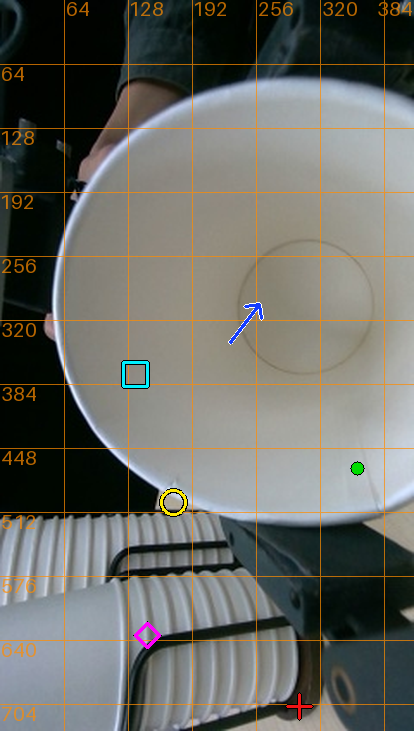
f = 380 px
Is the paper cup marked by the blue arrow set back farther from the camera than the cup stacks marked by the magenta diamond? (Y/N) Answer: N
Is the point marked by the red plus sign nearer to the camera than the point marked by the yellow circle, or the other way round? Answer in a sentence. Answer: Between the point marked by the yellow circle and the point marked by the red plus sign, the one more in the foreground is the point marked by the red plus sign.
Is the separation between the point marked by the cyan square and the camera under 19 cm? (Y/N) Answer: Y
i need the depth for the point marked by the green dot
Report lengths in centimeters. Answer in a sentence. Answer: The distance from the camera to the point marked by the green dot comes out to 7.8 cm.
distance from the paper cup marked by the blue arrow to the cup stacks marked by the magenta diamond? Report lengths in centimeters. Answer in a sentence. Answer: Between the paper cup marked by the blue arrow and the cup stacks marked by the magenta diamond, the distance is 22.0 cm.
